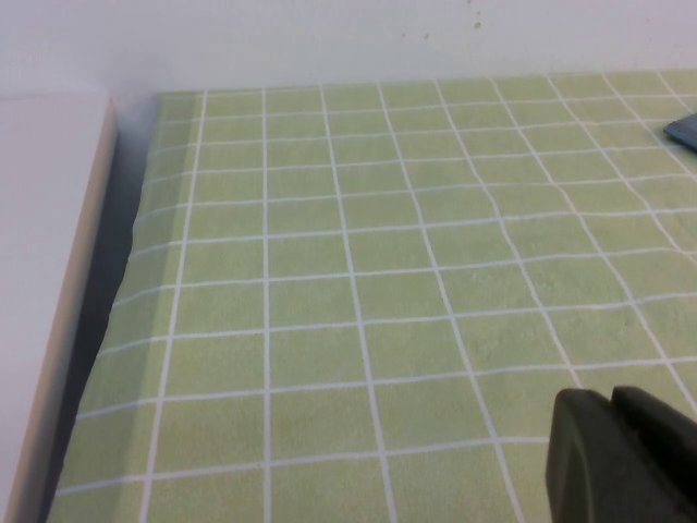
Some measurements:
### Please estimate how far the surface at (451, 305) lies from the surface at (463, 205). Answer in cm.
11.2 cm

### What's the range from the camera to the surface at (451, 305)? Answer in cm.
38.1 cm

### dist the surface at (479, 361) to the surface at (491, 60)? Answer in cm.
39.7 cm

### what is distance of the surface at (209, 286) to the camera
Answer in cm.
39.9 cm

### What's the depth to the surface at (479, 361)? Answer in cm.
34.6 cm

